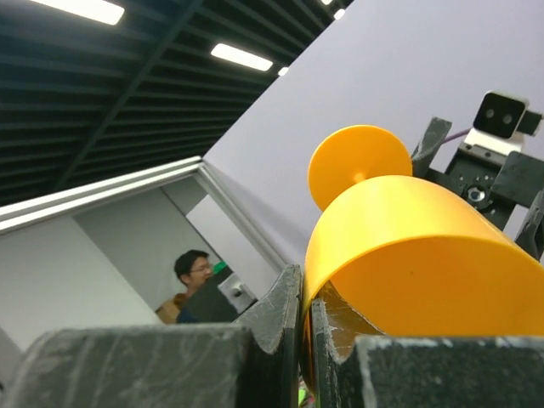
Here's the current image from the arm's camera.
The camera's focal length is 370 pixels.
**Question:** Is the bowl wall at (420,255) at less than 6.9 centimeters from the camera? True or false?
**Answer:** false

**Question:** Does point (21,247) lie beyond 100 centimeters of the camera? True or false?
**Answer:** true

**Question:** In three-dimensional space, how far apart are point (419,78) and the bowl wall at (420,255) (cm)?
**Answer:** 62.7

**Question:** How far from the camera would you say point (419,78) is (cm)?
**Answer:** 68.0

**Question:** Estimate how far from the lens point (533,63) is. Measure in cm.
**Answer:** 60.2

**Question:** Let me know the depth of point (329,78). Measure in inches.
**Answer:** 29.3

